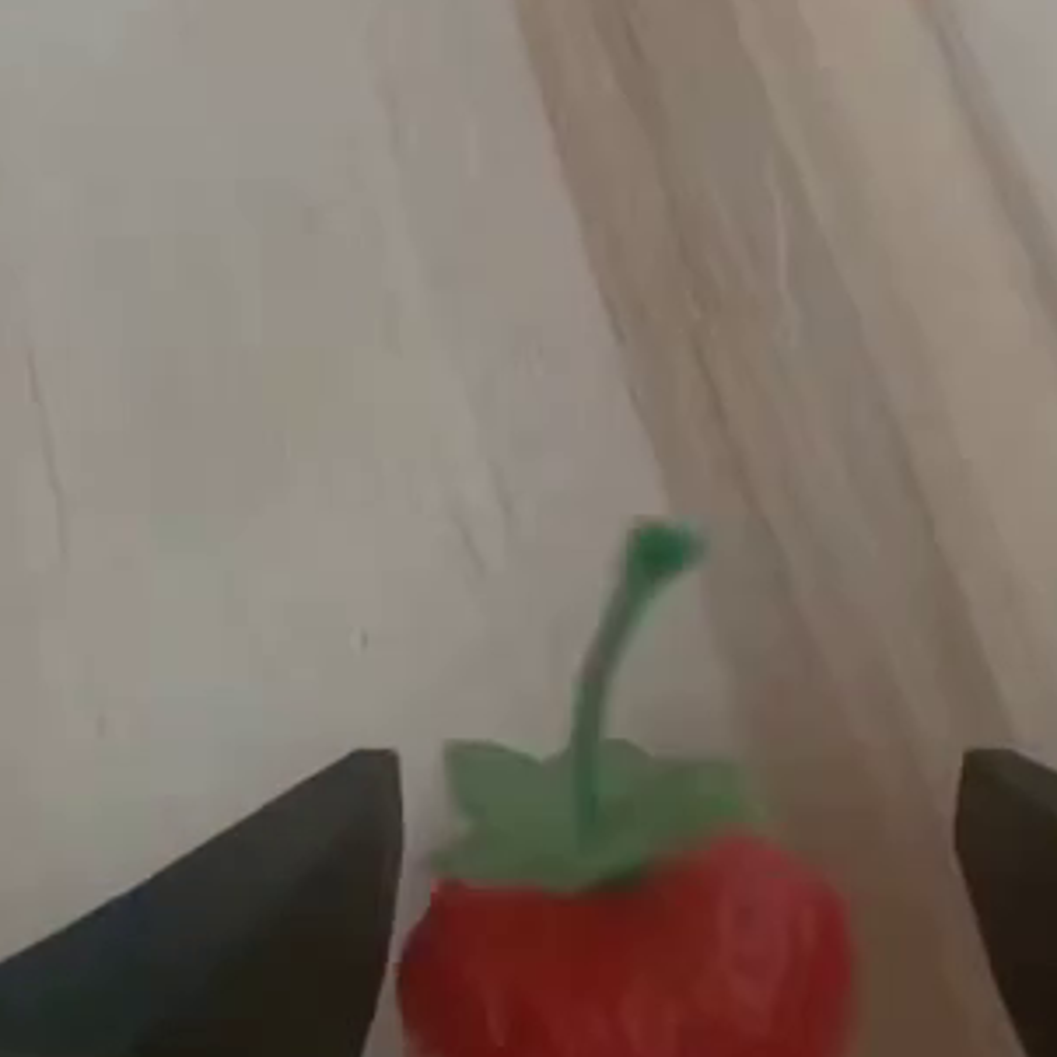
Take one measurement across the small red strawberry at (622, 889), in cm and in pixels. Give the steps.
Real span ≈ 3.3 cm
Opposite edges: (398, 979), (755, 837)
Span in the image = √((755 − 398)² + (979 − 837)²) = 384 px
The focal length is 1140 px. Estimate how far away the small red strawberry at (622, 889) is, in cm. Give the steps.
Depth = focal length × real span ÷ span in the image = 1140 × 3.3 ÷ 384 = 9.8 cm
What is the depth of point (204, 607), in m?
0.135
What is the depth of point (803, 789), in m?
0.127
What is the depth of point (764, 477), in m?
0.135
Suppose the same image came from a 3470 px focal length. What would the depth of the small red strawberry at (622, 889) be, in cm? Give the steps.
Depth = focal length × real span ÷ span in the image = 3470 × 3.3 ÷ 384 = 29.8 cm
